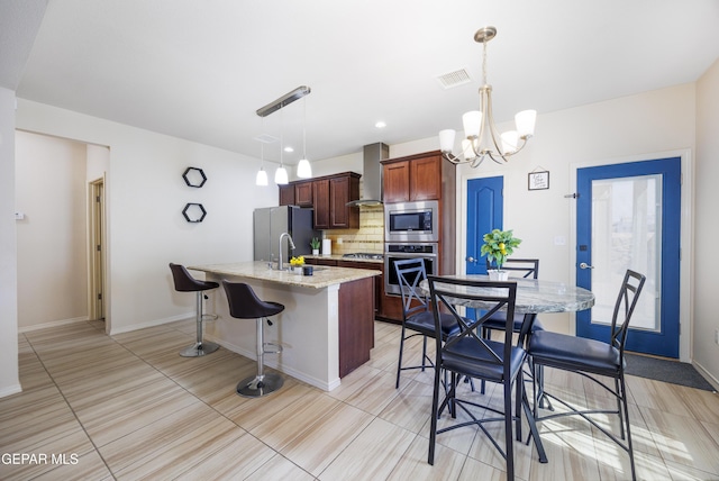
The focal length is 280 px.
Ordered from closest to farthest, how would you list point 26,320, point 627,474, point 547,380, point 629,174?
point 627,474
point 547,380
point 629,174
point 26,320

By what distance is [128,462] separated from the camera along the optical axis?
5.37 feet

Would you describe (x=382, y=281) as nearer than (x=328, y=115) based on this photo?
No

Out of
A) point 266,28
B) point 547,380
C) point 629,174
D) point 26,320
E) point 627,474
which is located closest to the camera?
point 627,474

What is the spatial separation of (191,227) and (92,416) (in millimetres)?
2961

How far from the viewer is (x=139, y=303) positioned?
13.0 ft

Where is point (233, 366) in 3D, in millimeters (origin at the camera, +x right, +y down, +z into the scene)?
(-1256, 1256, 2809)

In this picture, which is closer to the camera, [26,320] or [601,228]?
[601,228]

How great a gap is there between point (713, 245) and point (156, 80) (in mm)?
5256

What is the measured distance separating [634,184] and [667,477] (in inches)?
107

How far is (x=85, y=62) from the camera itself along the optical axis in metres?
2.45

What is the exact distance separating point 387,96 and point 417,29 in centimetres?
100

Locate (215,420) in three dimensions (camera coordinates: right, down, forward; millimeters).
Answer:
(-1019, 1273, 1996)

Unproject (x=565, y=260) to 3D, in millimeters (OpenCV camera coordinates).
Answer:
(2458, 234, 3371)

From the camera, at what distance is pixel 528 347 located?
1811 mm

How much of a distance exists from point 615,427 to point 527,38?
2817 mm

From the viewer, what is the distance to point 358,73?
261cm

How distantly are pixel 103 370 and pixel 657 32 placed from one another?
18.1ft

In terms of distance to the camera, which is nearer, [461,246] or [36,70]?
[36,70]

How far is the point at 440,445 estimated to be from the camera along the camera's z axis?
1.76 meters

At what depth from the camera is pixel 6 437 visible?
1825mm

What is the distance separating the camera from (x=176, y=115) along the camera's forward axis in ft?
11.5

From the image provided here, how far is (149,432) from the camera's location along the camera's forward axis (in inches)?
74.4
